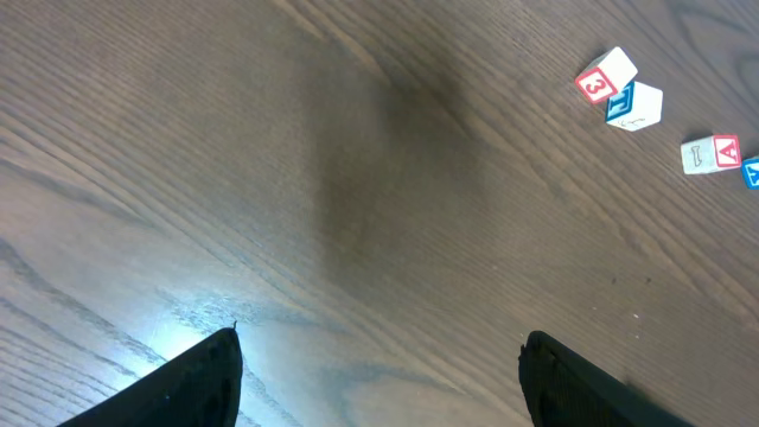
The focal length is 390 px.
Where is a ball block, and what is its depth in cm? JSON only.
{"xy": [709, 153], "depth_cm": 34.1}
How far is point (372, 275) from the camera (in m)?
0.289
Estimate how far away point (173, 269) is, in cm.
25.8
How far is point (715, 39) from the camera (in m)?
0.391
